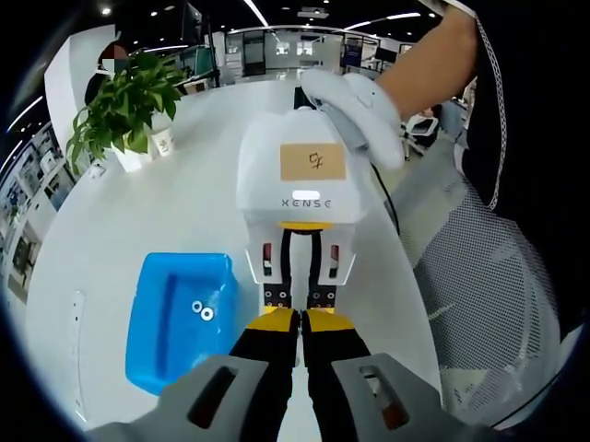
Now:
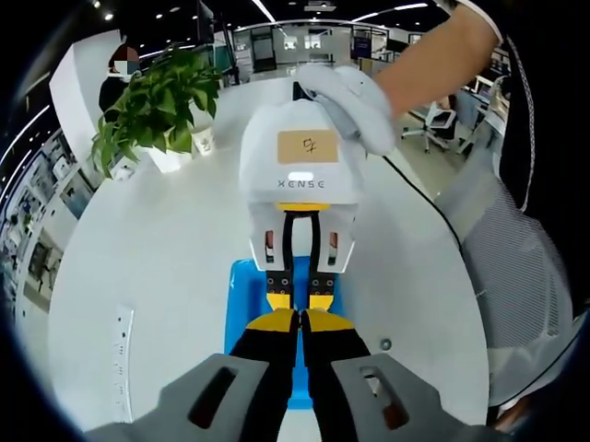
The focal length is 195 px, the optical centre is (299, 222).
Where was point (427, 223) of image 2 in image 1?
[369, 226]
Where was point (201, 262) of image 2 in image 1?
[136, 256]
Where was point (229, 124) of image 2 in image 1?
[191, 126]
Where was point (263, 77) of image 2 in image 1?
[247, 81]
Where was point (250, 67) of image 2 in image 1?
[239, 71]
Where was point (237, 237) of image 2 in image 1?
[167, 233]
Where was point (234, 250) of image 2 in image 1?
[163, 245]
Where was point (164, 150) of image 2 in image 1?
[123, 150]
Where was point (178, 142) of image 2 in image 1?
[136, 142]
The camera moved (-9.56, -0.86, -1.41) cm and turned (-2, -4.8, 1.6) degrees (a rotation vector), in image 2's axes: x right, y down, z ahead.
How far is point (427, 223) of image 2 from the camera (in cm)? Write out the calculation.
In image 1: (369, 226)
Lens distortion: too large to triangulate
Depth by eye ≈ 29.7 cm
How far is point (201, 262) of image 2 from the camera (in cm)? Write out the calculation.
In image 1: (136, 256)
Lens distortion: too large to triangulate
Depth by eye ≈ 27.9 cm
